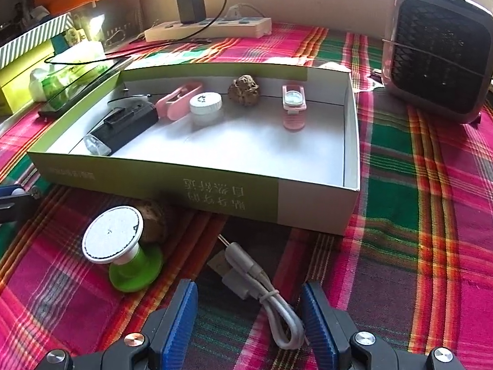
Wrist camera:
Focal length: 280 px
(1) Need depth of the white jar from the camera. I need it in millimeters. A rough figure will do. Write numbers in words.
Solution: Two hundred four millimetres.
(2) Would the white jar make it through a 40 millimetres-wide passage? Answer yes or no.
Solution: Yes.
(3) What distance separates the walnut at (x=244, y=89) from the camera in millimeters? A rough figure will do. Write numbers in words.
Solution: Two hundred eleven millimetres.
